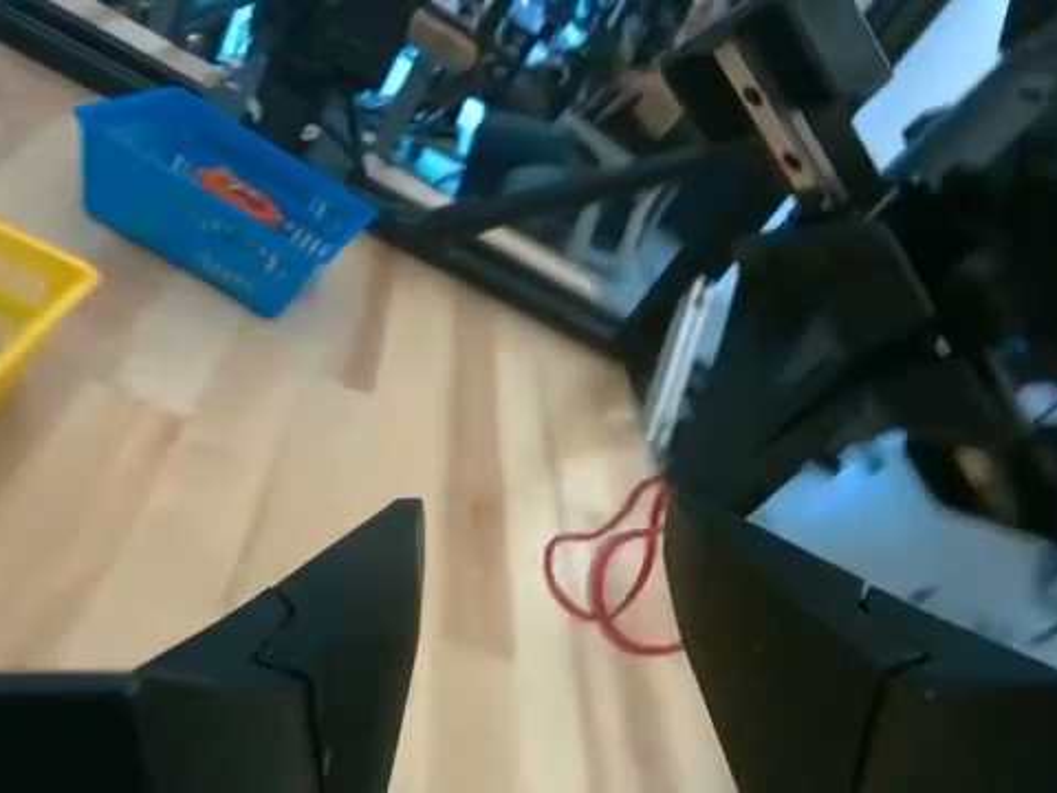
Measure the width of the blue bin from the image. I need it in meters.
0.148 meters

